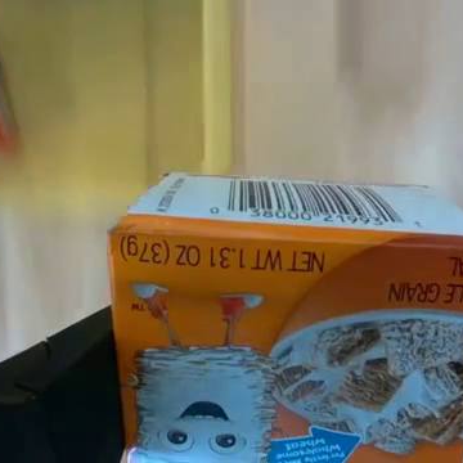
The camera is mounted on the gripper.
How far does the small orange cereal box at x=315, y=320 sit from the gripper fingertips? Something like 38 millimetres.
